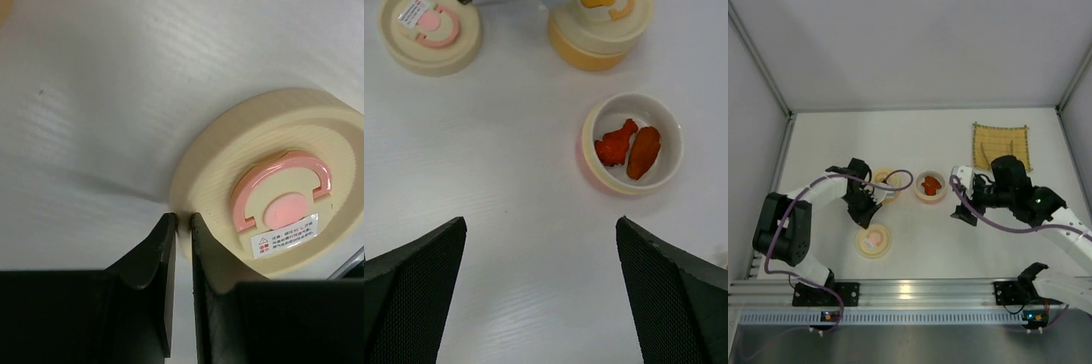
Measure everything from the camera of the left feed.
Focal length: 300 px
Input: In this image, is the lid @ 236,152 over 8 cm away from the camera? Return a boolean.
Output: true
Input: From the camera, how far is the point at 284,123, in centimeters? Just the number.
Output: 12.4
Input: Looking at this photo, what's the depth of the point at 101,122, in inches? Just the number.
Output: 4.8
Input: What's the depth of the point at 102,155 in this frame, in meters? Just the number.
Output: 0.131
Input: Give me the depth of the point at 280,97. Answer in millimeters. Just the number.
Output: 128
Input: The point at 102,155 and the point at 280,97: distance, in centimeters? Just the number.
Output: 8.2
